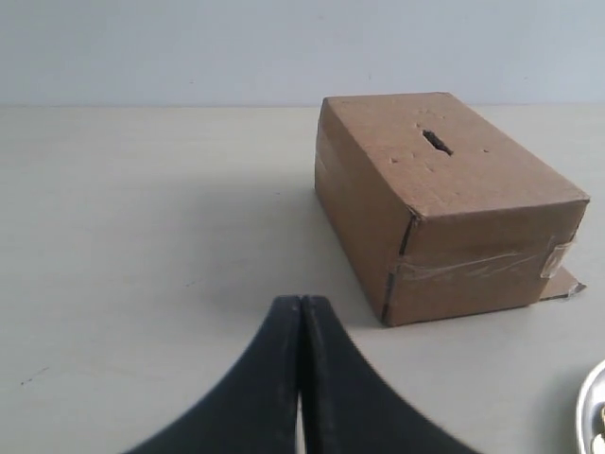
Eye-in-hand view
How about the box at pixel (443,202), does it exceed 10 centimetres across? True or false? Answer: True
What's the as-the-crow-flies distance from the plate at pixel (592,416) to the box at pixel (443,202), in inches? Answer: 6.2
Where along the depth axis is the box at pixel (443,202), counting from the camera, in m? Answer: 0.294
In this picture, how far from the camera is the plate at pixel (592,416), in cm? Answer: 28.7
